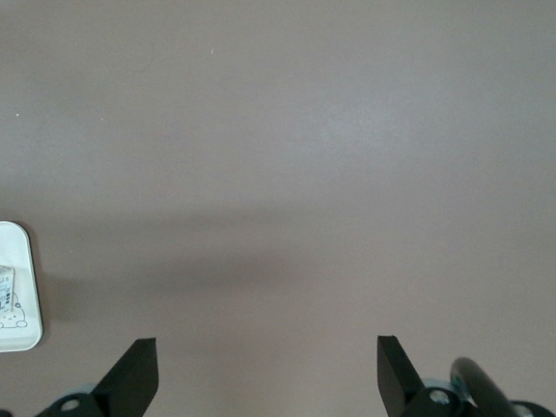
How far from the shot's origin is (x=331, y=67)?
0.563 meters

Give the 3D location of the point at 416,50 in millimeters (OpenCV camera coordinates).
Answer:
(209, -239, 553)

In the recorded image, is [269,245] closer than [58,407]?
No

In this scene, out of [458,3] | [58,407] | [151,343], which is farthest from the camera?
[458,3]

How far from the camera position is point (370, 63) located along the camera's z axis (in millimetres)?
560

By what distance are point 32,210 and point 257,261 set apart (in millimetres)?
376

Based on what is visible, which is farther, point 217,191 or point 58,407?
point 217,191

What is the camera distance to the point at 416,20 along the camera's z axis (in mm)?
547

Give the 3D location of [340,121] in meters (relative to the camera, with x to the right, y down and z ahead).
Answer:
(0.096, -0.135, 0.574)

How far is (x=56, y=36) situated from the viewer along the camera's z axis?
57.9 cm

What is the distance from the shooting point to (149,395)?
14.2 centimetres

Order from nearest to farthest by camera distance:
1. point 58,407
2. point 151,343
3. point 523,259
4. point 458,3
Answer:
1. point 58,407
2. point 151,343
3. point 458,3
4. point 523,259

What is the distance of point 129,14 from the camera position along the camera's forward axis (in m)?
0.568

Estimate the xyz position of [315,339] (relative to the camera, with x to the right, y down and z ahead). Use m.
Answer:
(0.063, 0.221, 0.628)

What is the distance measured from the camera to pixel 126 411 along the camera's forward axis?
123 mm

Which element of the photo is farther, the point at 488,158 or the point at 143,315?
the point at 143,315

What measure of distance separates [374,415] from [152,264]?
462mm

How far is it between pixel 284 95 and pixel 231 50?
104 millimetres

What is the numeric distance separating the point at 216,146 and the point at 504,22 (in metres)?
0.473

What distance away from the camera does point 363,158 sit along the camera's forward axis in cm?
58.1

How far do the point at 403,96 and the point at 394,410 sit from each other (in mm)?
526

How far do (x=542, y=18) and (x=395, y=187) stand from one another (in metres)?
0.329

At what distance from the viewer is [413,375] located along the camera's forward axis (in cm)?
11.5
